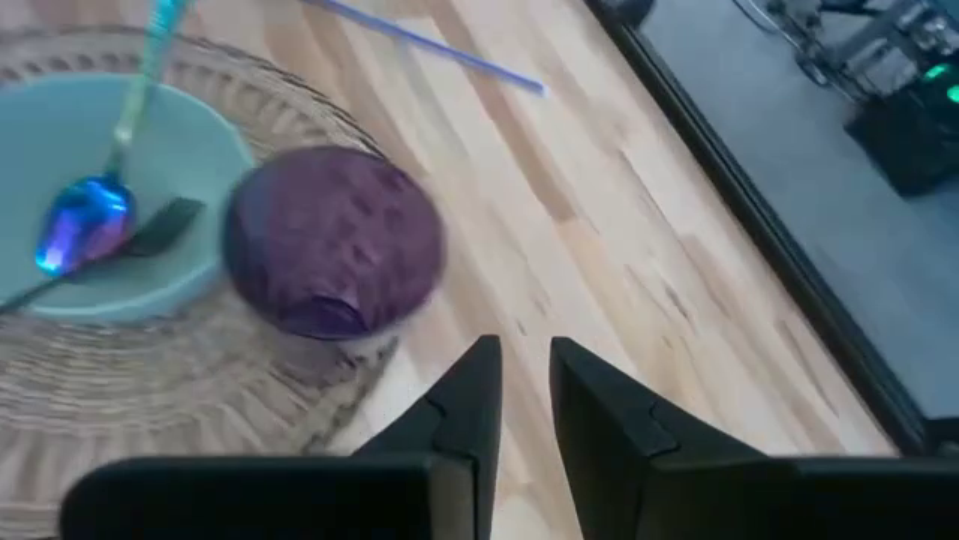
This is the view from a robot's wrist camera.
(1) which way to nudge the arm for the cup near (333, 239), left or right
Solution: Left
